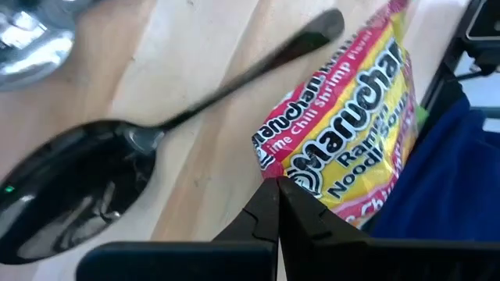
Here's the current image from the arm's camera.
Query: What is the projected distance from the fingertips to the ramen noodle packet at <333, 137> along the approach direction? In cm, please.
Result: 1.8 cm.
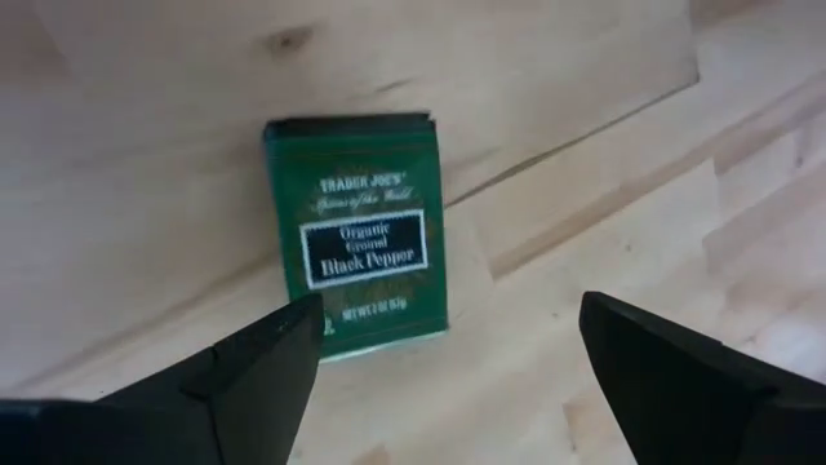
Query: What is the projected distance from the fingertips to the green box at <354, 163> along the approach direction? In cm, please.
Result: 3.9 cm.
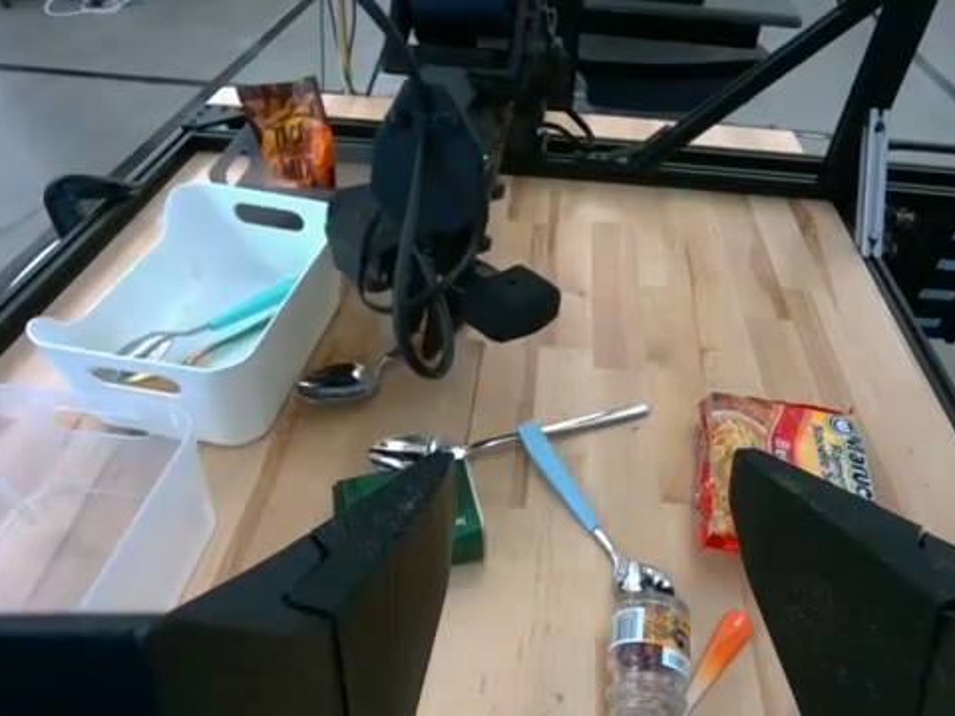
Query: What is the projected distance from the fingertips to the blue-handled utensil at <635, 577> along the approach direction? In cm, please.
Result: 21.2 cm.
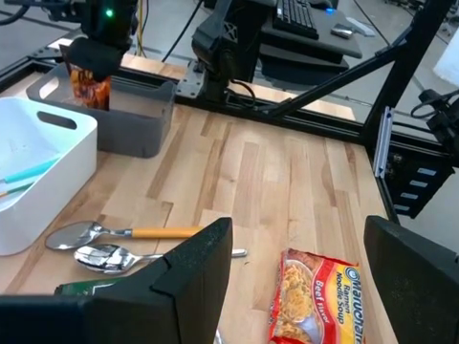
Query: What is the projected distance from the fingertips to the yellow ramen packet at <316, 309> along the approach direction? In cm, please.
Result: 17.8 cm.
